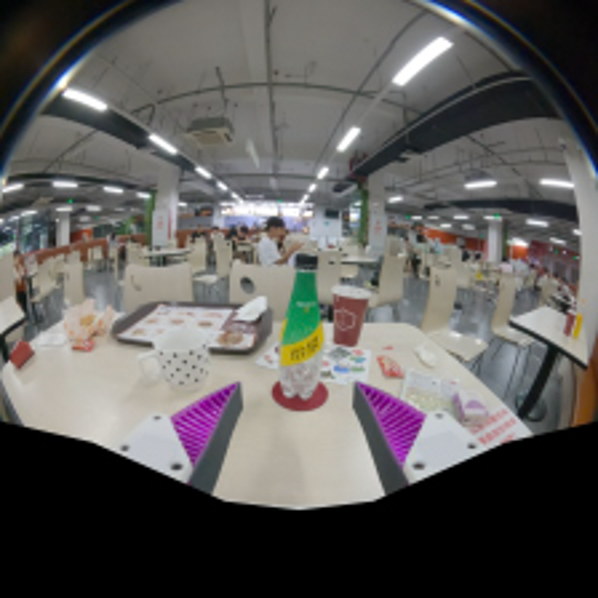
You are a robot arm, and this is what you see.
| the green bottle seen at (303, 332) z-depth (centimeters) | 28.8 |
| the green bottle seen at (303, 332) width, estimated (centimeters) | 5.1 |
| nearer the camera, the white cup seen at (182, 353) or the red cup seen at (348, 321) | white cup |
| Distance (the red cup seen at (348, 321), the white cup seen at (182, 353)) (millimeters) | 340 |
